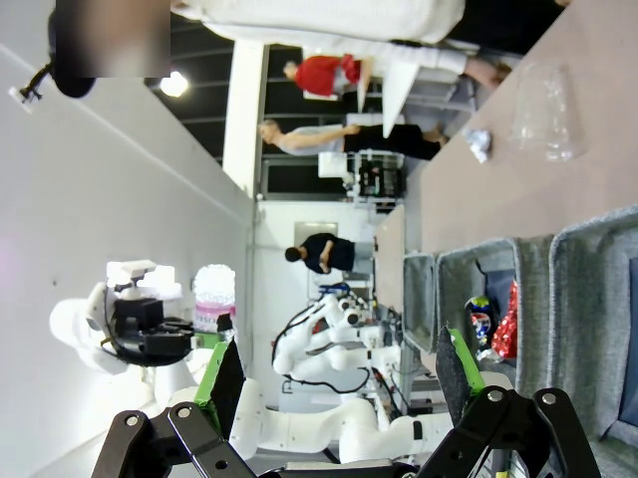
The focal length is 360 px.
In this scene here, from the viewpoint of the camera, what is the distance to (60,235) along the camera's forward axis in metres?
1.701

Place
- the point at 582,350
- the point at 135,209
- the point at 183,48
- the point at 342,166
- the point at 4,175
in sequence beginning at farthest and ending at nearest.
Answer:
1. the point at 183,48
2. the point at 342,166
3. the point at 135,209
4. the point at 4,175
5. the point at 582,350

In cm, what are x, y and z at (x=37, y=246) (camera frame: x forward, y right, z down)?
(151.3, -146.2, -0.6)

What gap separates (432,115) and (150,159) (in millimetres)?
2828

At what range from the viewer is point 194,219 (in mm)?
3785

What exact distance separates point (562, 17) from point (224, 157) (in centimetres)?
619.0

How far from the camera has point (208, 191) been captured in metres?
4.131

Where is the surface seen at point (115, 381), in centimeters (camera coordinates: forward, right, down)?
(212.3, -138.5, 92.1)

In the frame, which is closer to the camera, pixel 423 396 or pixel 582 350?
pixel 582 350

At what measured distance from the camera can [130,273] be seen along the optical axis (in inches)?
20.24

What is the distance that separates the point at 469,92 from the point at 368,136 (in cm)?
95.1

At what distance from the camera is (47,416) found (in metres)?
1.409

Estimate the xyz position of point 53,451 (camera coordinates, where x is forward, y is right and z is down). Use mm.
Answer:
(1369, -1428, 1105)

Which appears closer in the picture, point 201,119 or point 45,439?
point 45,439

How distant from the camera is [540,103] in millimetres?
419

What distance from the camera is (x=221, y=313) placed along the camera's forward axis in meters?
0.489

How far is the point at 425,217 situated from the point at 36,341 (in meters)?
1.905

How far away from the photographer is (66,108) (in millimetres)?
1650

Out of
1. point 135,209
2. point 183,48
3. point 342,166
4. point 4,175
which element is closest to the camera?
point 4,175

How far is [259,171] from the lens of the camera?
6041mm

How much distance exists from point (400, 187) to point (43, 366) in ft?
15.304

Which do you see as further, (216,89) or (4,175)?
(216,89)

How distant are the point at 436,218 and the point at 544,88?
58.2 cm
